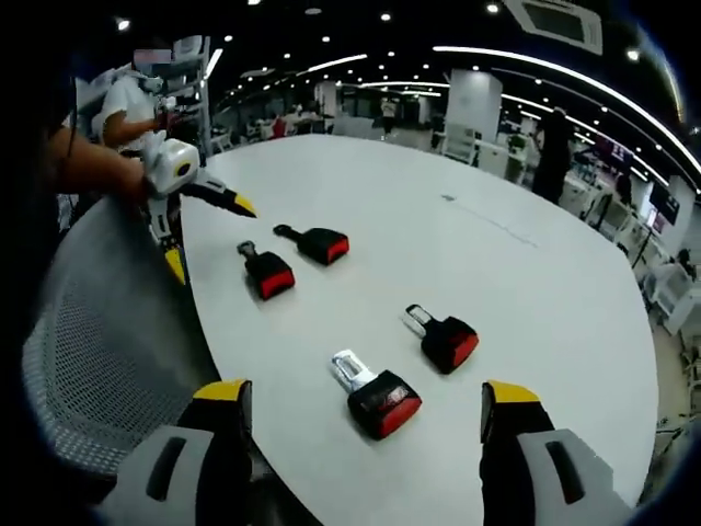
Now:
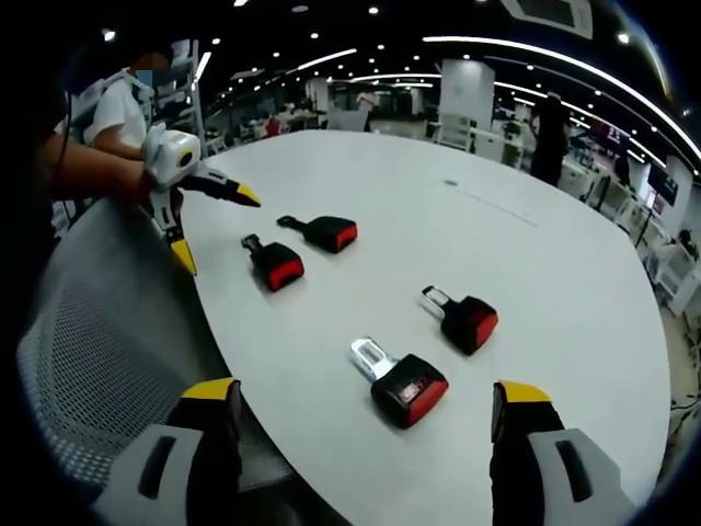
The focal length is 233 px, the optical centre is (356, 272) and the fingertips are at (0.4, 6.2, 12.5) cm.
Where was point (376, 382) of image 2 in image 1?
[352, 394]
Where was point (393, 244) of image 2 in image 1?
[384, 259]
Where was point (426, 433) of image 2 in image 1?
[398, 446]
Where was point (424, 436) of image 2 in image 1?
[396, 448]
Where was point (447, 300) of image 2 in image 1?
[429, 319]
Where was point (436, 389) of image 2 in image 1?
[409, 405]
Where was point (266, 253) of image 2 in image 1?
[260, 262]
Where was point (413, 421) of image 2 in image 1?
[386, 434]
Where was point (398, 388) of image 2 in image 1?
[373, 402]
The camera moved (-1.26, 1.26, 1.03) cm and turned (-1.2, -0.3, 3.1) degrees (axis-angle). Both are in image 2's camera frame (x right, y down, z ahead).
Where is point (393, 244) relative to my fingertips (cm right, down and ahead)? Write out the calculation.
In image 1: (384, 259)
Lens distortion: too large to triangulate
Estimated depth ≈ 34.9 cm
Right of the camera = (x - centre x) * depth / focal length = (393 - 356) * 34.9 / 233 = 5.5 cm
Down from the camera = (y - centre y) * depth / focal length = (244 - 272) * 34.9 / 233 = -4.2 cm
Offset = (right, down, depth) - fingertips = (5.5, -4.2, 34.9) - (0.4, 6.2, 12.5) = (5.1, -10.4, 22.4) cm
Between the fingers? no
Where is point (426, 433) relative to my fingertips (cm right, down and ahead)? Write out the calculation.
In image 1: (398, 446)
Lens distortion: too large to triangulate
Estimated depth ≈ 15.2 cm
Right of the camera ≈ 5.7 cm
Down from the camera ≈ 13.2 cm
Offset = (right, down, depth) - fingertips = (5.7, 13.2, 15.2) - (0.4, 6.2, 12.5) = (5.3, 7.0, 2.7) cm
Between the fingers? no
